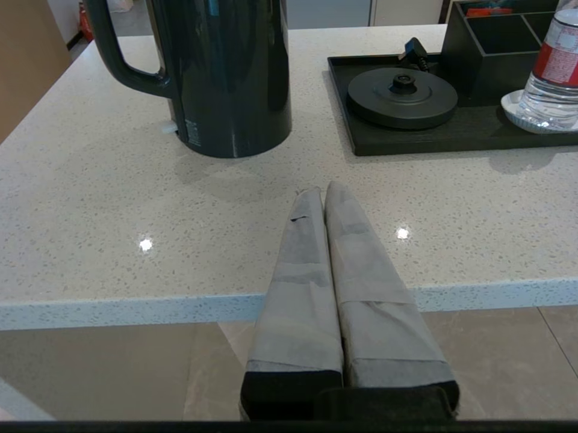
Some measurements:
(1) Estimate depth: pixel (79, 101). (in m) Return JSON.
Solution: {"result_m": 0.563}
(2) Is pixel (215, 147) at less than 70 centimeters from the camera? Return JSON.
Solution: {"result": true}
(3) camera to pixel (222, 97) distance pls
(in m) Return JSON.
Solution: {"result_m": 0.403}
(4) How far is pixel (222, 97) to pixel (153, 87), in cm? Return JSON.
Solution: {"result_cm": 7.2}
